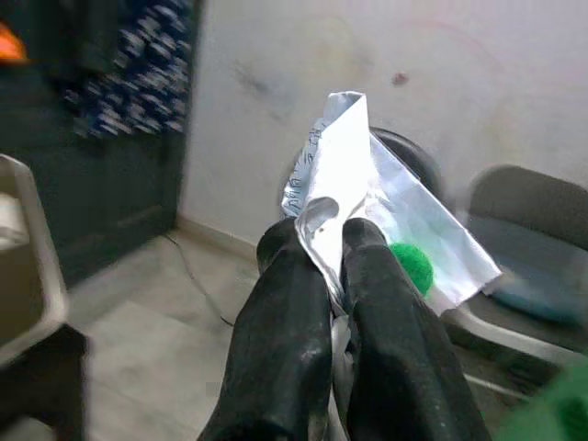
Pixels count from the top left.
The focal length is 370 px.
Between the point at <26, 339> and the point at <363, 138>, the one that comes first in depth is the point at <363, 138>.
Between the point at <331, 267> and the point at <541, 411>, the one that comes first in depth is the point at <331, 267>.
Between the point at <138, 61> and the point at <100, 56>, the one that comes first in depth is the point at <100, 56>.
